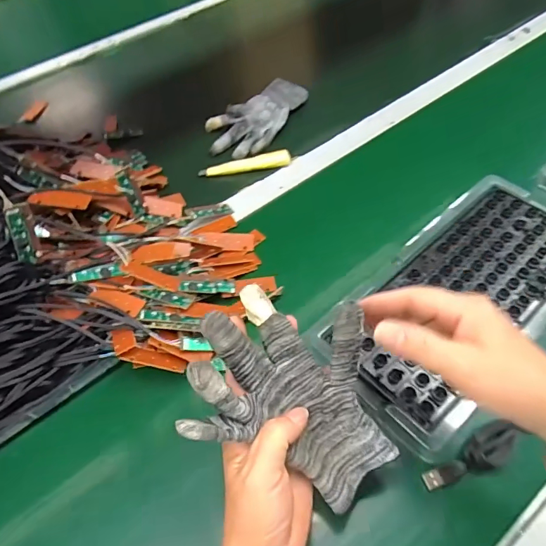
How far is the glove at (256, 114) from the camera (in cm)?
64.7
